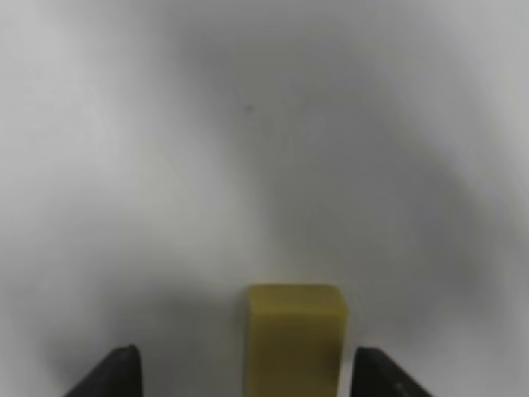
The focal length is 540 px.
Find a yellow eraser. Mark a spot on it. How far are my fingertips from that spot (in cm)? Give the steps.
Where the fingertips would meet: pixel (244, 384), depth ~ 12.0 cm
Yellow eraser: pixel (295, 319), depth ~ 11.8 cm
Ahead = object depth - fingertip depth = 11.8 - 12.0 = -0.2 cm
Right of the fingertips ~ 1.1 cm
Down from the fingertips ~ -1.5 cm
Straight-line distance = sqrt(ahead**2 + right**2 + down**2) = sqrt((-0.2)**2 + 1.1**2 + (-1.5)**2) = 1.9 cm
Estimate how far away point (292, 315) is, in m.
0.12
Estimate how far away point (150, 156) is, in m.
0.12
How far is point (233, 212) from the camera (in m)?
0.12
